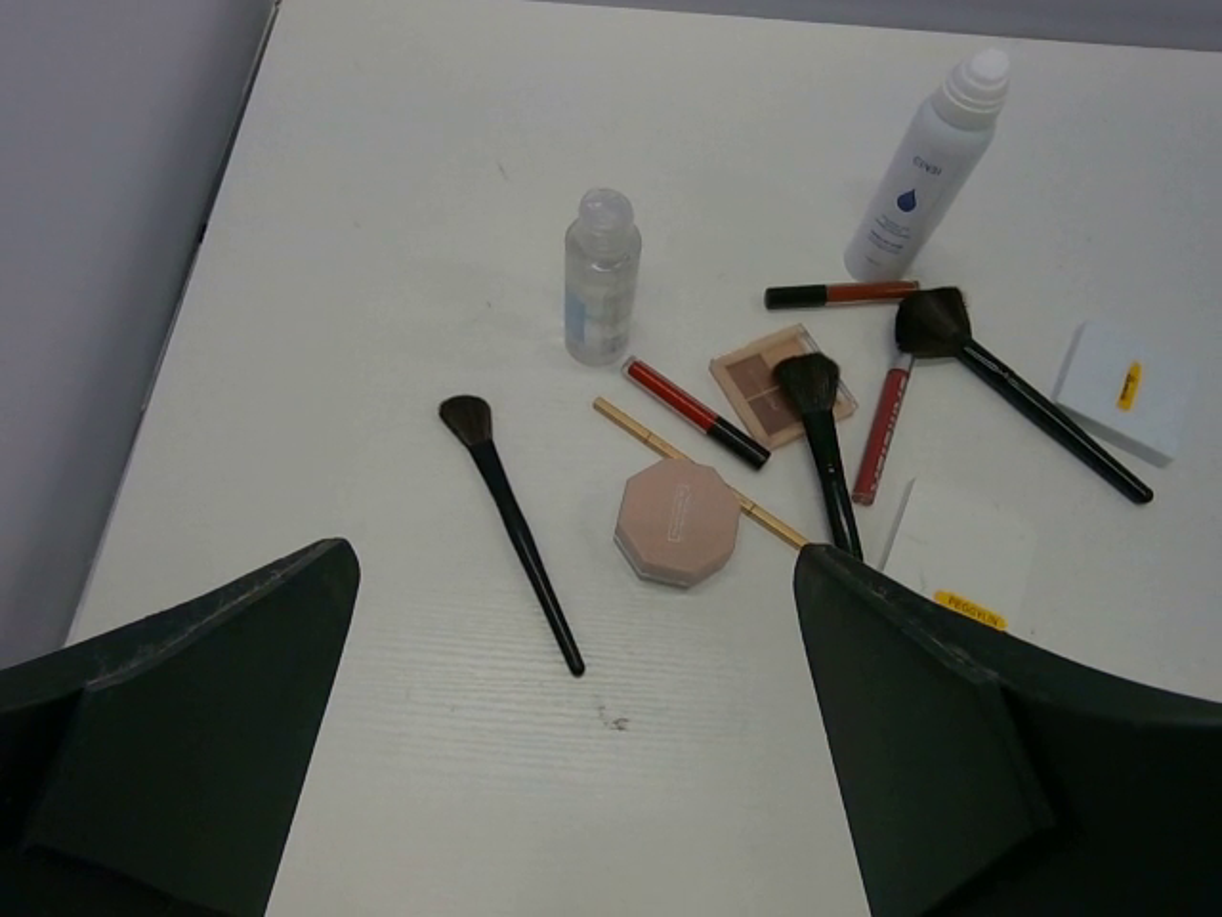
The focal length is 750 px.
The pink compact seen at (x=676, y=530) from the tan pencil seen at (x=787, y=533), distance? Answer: Approx. 7.0 cm.
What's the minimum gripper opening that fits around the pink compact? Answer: Approx. 6.1 cm.
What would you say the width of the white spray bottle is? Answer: Approx. 4.0 cm.
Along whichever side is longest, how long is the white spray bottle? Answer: Approx. 14.7 cm.
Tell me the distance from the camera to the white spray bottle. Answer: Approx. 38.7 cm.
